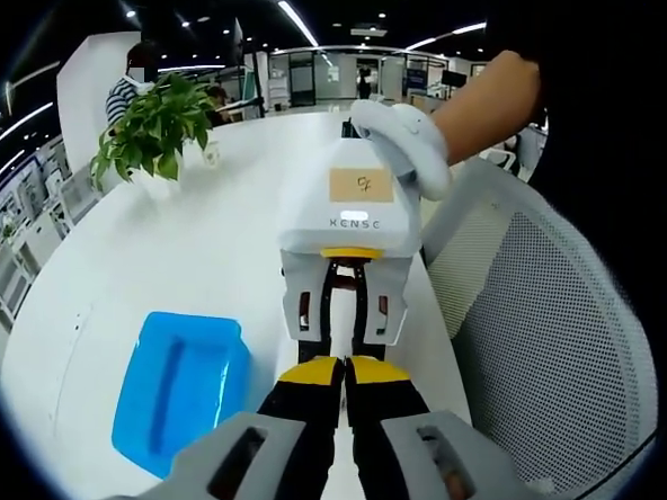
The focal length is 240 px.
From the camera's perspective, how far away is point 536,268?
179 millimetres

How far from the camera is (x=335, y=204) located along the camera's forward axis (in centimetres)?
8.8

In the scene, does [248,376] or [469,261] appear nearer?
[248,376]

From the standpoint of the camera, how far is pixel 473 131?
173 millimetres

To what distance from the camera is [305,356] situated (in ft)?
0.495

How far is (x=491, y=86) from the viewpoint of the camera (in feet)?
0.493

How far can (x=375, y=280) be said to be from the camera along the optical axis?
0.151 metres

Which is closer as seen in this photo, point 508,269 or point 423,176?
point 423,176

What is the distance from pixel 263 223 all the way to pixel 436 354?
0.345 metres

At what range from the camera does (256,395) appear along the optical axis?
7.52 inches

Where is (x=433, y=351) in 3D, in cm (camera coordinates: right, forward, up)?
(10.5, 22.0, -10.8)

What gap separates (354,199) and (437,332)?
214 mm

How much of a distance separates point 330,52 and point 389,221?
21.555 ft

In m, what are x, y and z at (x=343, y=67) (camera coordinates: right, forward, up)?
(0.197, 4.686, 4.606)

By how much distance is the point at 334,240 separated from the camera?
0.090m

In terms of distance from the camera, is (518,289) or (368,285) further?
(518,289)

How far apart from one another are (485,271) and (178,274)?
1.443ft

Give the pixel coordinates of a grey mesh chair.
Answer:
(552,329)
